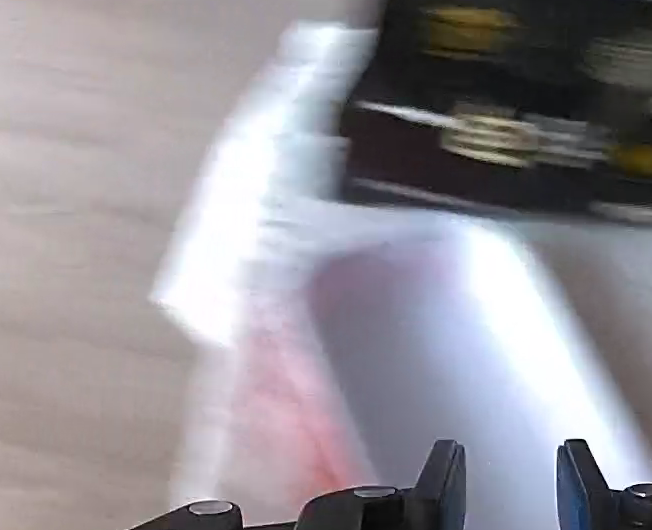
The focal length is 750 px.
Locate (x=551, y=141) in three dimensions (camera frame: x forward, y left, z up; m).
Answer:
(0.352, -0.109, 0.061)

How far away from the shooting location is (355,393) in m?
0.326

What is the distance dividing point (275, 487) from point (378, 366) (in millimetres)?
75

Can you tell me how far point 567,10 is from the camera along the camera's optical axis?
0.301 meters

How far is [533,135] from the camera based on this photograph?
0.349 m

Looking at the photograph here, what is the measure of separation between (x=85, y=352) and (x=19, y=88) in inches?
16.43

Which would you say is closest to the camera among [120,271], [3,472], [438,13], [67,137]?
[438,13]

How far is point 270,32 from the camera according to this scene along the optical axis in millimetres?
1113

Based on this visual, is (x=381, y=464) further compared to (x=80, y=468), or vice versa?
(x=80, y=468)

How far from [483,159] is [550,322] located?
88 millimetres

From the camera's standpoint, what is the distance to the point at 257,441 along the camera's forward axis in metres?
0.305

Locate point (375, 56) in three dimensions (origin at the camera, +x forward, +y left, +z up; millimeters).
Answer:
(324, -20, 92)

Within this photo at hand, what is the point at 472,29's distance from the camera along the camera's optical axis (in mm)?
311

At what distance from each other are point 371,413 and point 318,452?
0.103ft

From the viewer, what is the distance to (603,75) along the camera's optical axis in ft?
1.075

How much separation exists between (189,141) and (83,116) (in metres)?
0.153

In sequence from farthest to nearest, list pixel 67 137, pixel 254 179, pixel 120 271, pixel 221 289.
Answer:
pixel 67 137 → pixel 120 271 → pixel 254 179 → pixel 221 289

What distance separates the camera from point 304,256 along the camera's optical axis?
36.3 cm

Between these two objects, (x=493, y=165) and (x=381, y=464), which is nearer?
(x=381, y=464)

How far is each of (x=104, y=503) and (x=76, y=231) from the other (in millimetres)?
320

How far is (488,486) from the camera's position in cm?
30.9

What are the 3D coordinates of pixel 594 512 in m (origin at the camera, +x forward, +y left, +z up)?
(0.102, -0.039, -0.037)

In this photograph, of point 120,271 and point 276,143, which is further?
point 120,271
